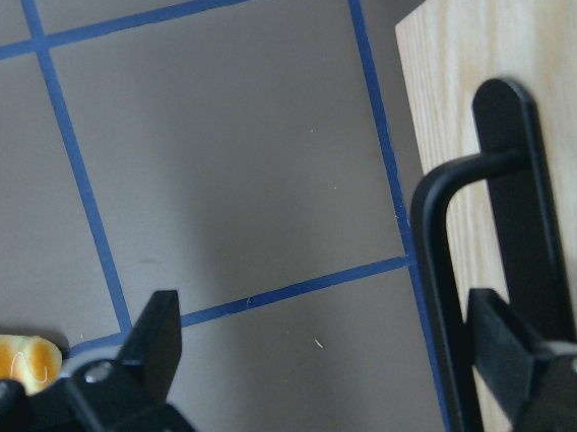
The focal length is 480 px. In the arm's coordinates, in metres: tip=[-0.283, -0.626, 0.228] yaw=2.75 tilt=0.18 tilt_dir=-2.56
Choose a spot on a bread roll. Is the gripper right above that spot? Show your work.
Bread roll: pixel (27, 360)
Going straight down, the gripper lands at: (281, 221)
Gap right in the image ≈ -0.187 m
Gap up in the image ≈ -0.093 m
Image right, in the arm's axes = (cos(yaw), sin(yaw)) = (cos(2.75), sin(2.75)) = (-0.924, 0.382)
Image up, in the arm's axes = (-sin(yaw), cos(yaw)) = (-0.382, -0.924)
Move = gap right * image right + gap up * image up = -0.187 * (-0.924, 0.382) + (-0.093) * (-0.382, -0.924) = (0.208, 0.014) m
Goal = tip + move = (-0.283, -0.626) + (0.208, 0.014) = (-0.075, -0.612) m
Length of the move = sqrt(0.208^2 + 0.014^2) = 0.208 m
Lined up (within 0.02 m)? 0.208 >= 0.02, so no
